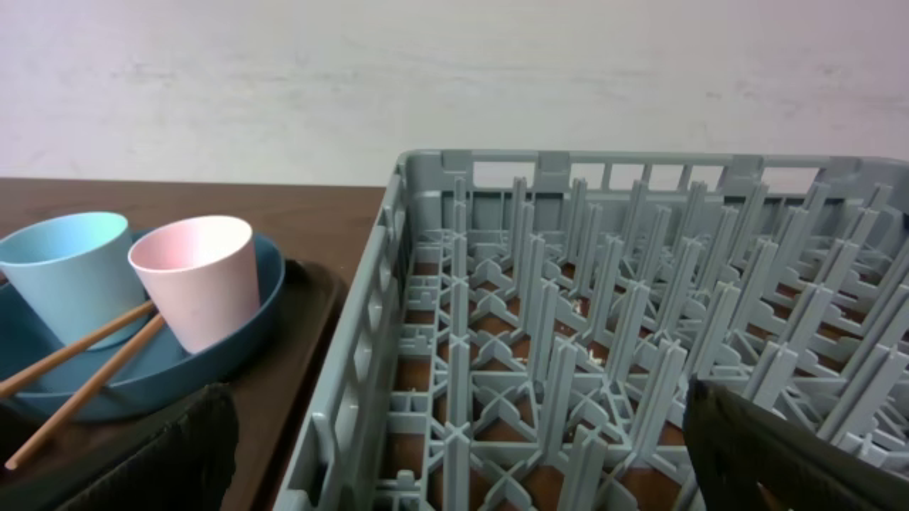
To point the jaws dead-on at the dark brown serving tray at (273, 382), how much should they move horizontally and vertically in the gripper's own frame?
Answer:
0.122 m to the left, then 0.139 m down
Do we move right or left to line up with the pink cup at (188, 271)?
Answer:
Left
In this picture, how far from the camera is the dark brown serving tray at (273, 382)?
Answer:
0.313 m
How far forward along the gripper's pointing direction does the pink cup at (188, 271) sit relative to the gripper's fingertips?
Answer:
0.178 m
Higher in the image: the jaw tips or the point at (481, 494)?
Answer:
The jaw tips
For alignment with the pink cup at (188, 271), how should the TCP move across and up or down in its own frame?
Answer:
0.162 m to the left, then 0.056 m down
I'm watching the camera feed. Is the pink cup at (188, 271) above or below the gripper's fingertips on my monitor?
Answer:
Above
